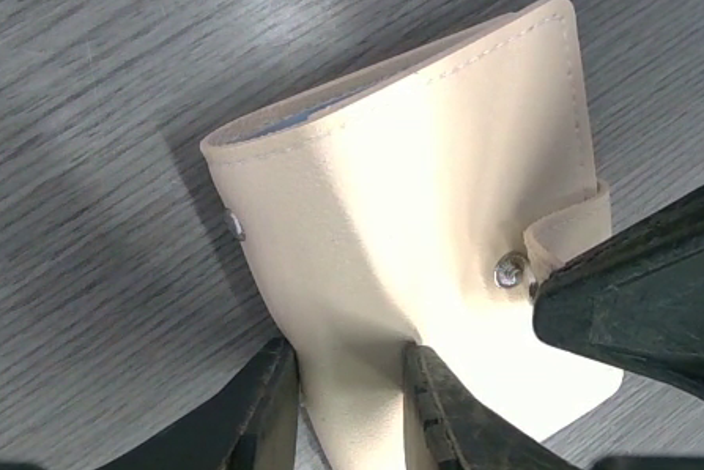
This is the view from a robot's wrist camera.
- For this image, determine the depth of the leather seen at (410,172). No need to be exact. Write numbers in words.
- thirteen centimetres
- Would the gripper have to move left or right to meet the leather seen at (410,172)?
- right
